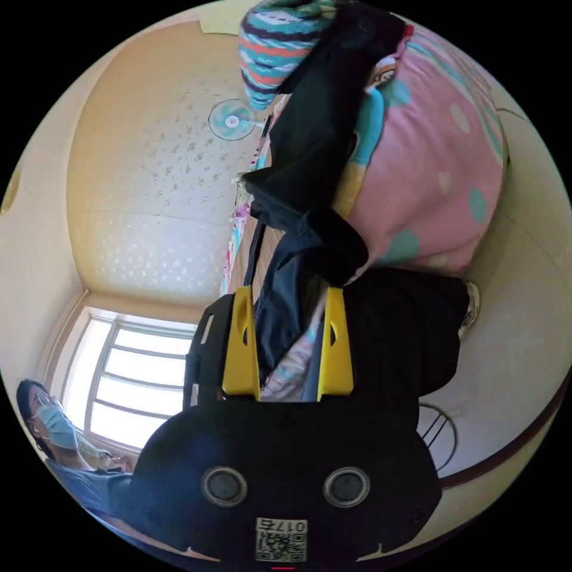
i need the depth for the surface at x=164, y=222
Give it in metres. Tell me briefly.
Estimated at 1.44 metres.
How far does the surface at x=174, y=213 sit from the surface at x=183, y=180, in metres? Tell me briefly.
Roughly 0.36 metres.
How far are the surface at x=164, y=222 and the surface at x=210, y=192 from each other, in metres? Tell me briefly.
approx 0.61 metres
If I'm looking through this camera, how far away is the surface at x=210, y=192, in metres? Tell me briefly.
Depth: 1.39 metres.
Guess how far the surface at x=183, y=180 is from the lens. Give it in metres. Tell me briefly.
Estimated at 1.23 metres.
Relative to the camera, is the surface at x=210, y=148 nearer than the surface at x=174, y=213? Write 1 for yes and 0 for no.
1
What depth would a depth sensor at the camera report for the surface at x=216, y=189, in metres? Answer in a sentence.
That's 1.39 metres.
